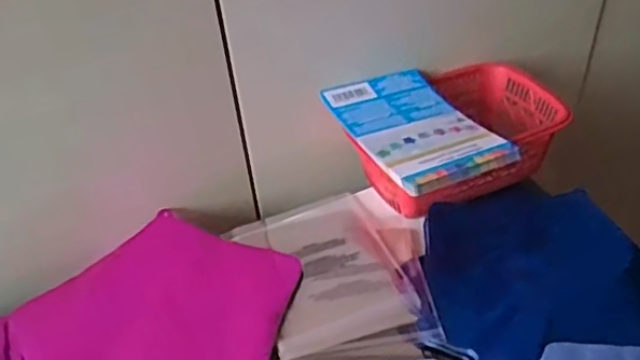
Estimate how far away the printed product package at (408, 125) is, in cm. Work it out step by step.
Edges: (321, 92), (520, 157)
Real size ≈ 19.7 cm
Size in the image = √((520 − 321)² + (157 − 92)²) = 209 px
Focal length ≈ 630 px
Depth = focal length × real size ÷ size in the image = 630 × 19.7 ÷ 209 = 59.4 cm
